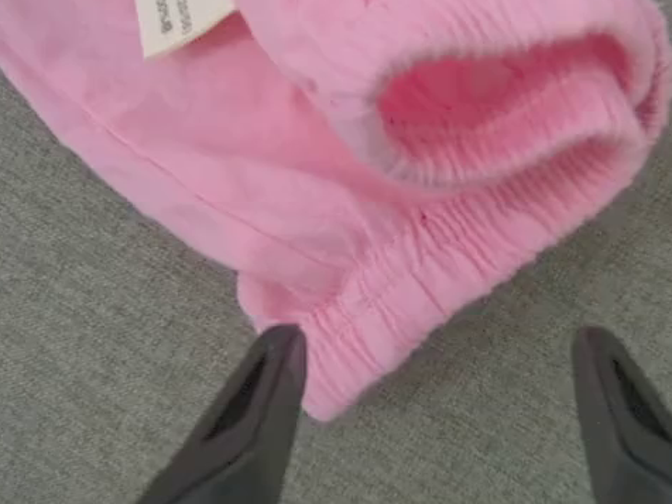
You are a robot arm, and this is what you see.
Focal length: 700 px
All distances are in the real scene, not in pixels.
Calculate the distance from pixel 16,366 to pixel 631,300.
15.1 cm.
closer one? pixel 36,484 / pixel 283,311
Pixel 283,311.
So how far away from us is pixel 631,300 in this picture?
15.6 cm.
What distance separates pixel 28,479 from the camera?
18.4 cm.
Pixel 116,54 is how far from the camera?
16.5 cm.
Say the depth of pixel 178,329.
17.5 cm.
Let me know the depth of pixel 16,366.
18.3 cm.
